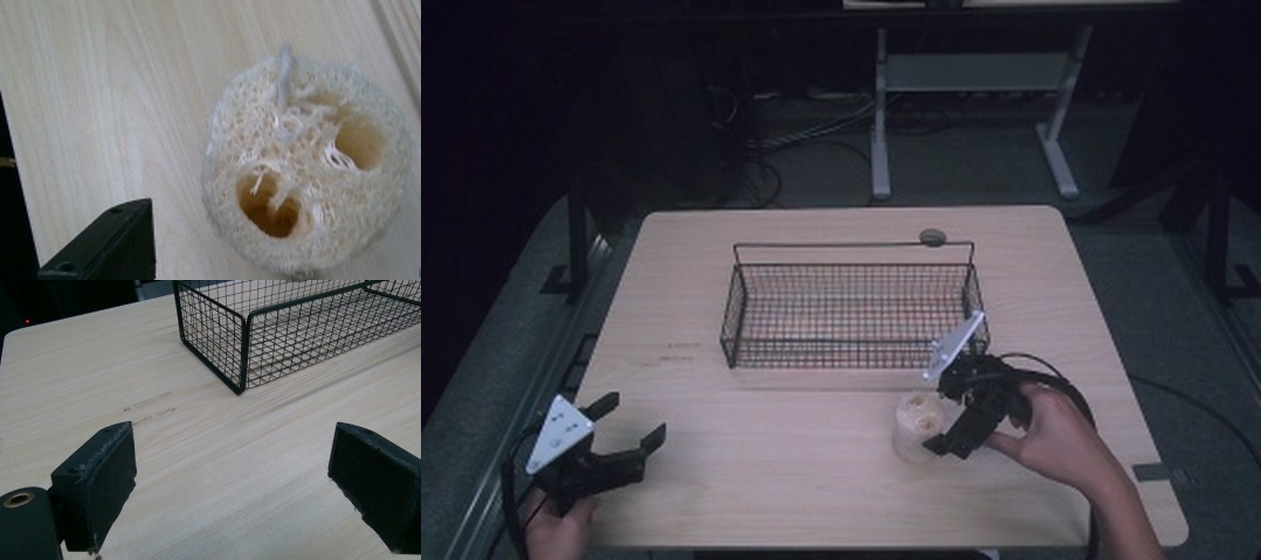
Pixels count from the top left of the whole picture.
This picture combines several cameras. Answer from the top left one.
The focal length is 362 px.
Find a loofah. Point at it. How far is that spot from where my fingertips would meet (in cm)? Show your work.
Where the fingertips would meet: at (281, 213), depth ~ 11.2 cm
Loofah: at (305, 191), depth ~ 10.4 cm
Ahead = object depth - fingertip depth = 10.4 - 11.2 = -0.8 cm
Right of the fingertips ~ 0.6 cm
Down from the fingertips ~ -0.7 cm
Total distance = sqrt(ahead**2 + right**2 + down**2) = sqrt((-0.8)**2 + 0.6**2 + (-0.7)**2) = 1.2 cm
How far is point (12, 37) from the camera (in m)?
0.205
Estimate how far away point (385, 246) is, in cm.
17.3
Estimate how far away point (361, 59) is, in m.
0.186
